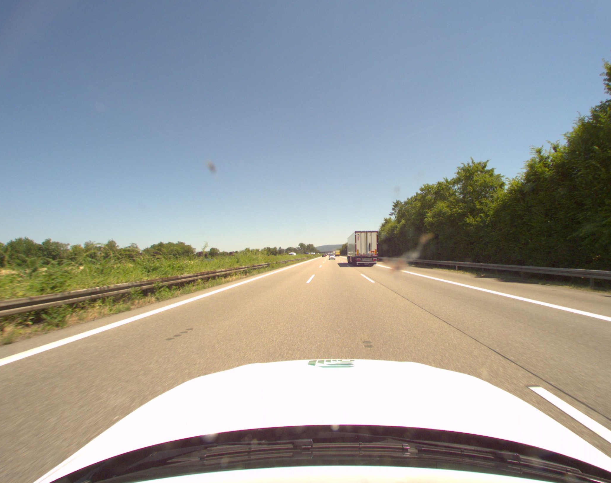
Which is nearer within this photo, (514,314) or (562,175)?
(514,314)

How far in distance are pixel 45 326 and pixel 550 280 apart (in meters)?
20.3

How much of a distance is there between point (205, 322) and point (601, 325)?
8.35 meters

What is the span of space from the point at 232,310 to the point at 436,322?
529 cm

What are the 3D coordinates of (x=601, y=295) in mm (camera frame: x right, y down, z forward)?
(9837, 1761, 8691)

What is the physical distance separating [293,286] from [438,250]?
23631 millimetres

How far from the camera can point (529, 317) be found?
19.9 feet

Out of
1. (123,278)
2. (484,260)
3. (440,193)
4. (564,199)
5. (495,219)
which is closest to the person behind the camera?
(123,278)

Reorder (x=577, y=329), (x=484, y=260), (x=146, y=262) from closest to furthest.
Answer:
1. (x=577, y=329)
2. (x=146, y=262)
3. (x=484, y=260)

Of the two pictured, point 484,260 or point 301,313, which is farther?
point 484,260

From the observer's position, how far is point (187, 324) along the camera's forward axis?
6.53 m

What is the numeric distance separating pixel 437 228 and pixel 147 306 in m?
30.2

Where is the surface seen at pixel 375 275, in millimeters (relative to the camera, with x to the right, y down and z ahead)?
(4833, 2314, 19133)

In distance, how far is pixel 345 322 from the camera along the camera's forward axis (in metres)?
6.20

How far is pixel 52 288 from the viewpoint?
282 inches

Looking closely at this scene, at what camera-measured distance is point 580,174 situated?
13.2 meters

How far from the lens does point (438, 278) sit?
1608 cm

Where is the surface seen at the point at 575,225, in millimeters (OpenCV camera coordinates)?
(13436, -799, 13237)

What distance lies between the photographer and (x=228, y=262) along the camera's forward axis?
20434 millimetres

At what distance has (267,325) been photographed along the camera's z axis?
244 inches

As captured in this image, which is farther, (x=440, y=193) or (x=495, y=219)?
(x=440, y=193)

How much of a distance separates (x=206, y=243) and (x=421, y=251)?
97.1 ft

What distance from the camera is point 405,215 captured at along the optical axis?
2023 inches
